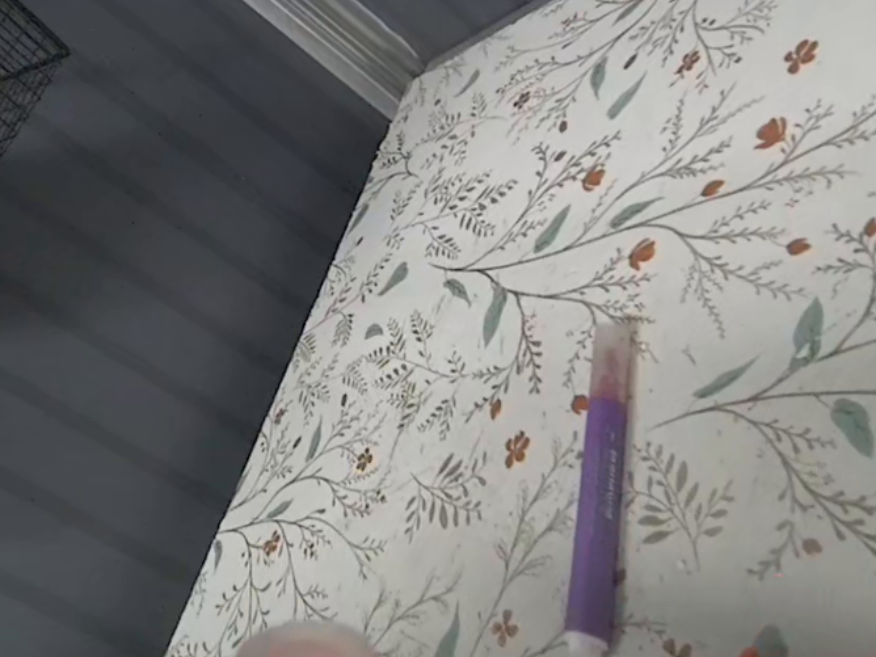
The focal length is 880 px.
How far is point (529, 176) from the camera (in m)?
0.546
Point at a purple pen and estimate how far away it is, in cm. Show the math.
Pixel: (602, 489)
Opposite edges: (589, 644), (619, 319)
Size in the image = sqrt((619 - 589)**2 + (644 - 319)**2) = 326 px
Actual size ~ 13.1 cm
Distance = focal length * actual size / size in the image = 880 * 13.1 / 326 = 35.4 cm
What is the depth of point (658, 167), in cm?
44.6
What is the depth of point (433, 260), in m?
0.593
